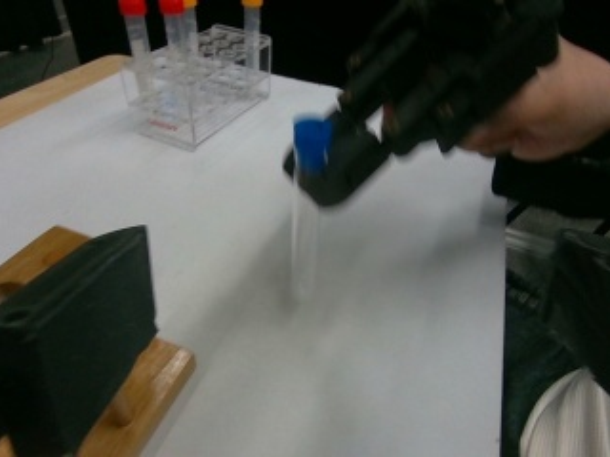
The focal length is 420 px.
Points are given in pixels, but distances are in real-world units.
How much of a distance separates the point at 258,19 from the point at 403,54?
307 millimetres

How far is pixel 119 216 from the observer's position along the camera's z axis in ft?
1.10

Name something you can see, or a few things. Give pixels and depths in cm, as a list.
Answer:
- held tube (304, 237): 23.0 cm

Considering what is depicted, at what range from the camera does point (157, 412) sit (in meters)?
0.21

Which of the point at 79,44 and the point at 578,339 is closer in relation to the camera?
the point at 578,339

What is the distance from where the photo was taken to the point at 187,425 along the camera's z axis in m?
0.21

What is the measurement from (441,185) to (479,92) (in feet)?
0.79

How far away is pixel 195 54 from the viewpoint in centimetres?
43.4

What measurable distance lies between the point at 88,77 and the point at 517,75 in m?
0.58

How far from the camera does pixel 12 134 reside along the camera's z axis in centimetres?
42.0

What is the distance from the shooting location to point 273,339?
257 mm

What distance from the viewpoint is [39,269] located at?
17.7 cm

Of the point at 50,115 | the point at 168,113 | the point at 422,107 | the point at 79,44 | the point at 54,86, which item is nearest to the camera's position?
the point at 422,107

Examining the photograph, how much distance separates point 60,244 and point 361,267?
0.644ft

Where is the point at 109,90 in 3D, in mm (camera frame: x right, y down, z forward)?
(-241, -170, 511)

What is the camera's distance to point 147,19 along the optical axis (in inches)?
46.26

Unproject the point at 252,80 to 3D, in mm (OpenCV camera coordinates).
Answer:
(-61, -172, 483)

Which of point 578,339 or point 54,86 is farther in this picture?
point 54,86
